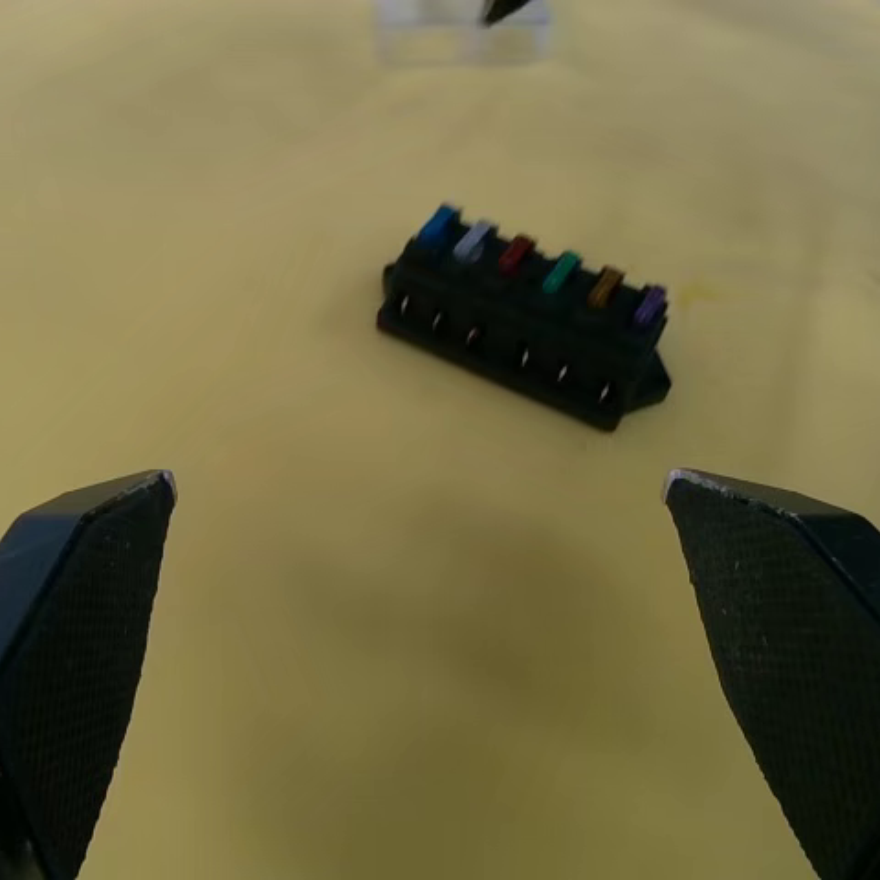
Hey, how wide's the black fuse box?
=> Approx. 0.045 m
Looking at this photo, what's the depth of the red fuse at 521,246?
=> Approx. 0.248 m
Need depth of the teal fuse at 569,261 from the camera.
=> Approx. 0.244 m
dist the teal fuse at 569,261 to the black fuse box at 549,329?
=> Approx. 0.026 m
